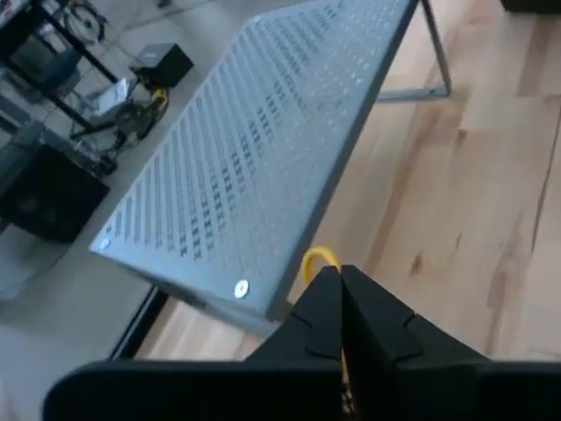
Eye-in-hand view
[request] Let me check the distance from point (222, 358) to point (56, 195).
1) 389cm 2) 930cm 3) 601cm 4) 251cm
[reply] 4
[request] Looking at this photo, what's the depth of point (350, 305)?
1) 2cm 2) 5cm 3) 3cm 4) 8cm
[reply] 4
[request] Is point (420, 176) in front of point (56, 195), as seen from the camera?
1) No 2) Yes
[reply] 2
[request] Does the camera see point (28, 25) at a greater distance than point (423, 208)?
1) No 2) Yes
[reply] 2
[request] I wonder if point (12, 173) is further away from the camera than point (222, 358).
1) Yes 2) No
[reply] 1
